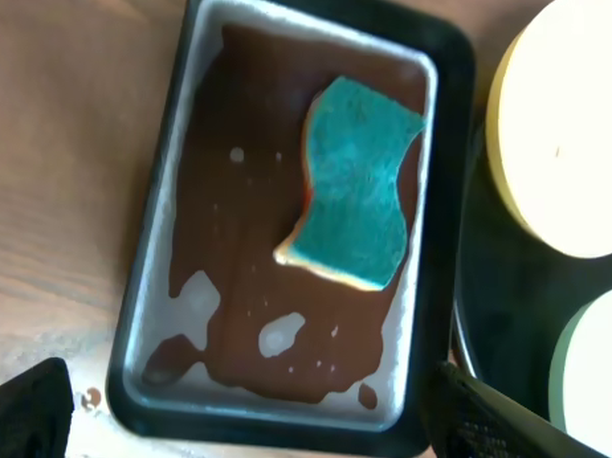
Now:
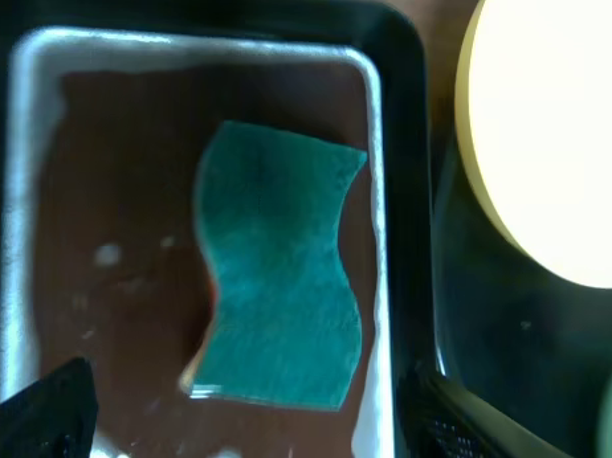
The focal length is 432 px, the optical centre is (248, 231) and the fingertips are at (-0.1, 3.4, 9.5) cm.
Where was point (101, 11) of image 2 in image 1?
out of view
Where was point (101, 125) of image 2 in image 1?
[245, 64]
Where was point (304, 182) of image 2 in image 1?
[384, 129]
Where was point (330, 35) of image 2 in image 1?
[412, 41]
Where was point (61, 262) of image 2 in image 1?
[204, 153]
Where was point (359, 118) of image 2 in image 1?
[419, 102]
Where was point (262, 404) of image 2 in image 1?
[332, 277]
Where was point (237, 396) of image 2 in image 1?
[319, 264]
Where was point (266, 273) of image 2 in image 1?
[352, 184]
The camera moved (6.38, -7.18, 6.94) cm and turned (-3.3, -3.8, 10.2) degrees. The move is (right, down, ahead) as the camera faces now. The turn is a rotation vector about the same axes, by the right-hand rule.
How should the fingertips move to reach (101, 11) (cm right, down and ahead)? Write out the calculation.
In image 1: out of view, so can't triangulate
Estimated depth ≈ 19.4 cm
Right of the camera ≈ -6.7 cm
Down from the camera ≈ -10.0 cm
From the fingertips = (right, down, depth) - fingertips = (-6.7, -10.0, 19.4) - (-0.1, 3.4, 9.5) = (-6.6, -13.4, 9.9) cm
Is that point where the fingertips would close? no
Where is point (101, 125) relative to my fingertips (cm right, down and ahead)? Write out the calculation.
In image 1: (245, 64)
Lens distortion: small
With the camera's turn undone = (245, 64) rotated by (3.3, 3.8, -10.2) degrees = (241, 36)
Parallax in x = 241 - 101 = 140 px
Pixels from centre = 241 - 248 = -7 px
Depth = (focal length · move right - pixels from centre · move ahead) / parallax = (432 · 6.38 - (-7) · 6.94) / 140 = (2756.16 - (-48.58)) / 140 = 2804.74 / 140 = 20.0 cm
Right of the camera = (x - centre x) · depth / focal length = (101 - 248) · 20.0 / 432 = -6.8 cm
Down from the camera = (y - centre y) · depth / focal length = (125 - 231) · 20.0 / 432 = -4.9 cm
From the fingertips = (right, down, depth) - fingertips = (-6.8, -4.9, 20.0) - (-0.1, 3.4, 9.5) = (-6.7, -8.3, 10.5) cm
Is that point where the fingertips would close? no
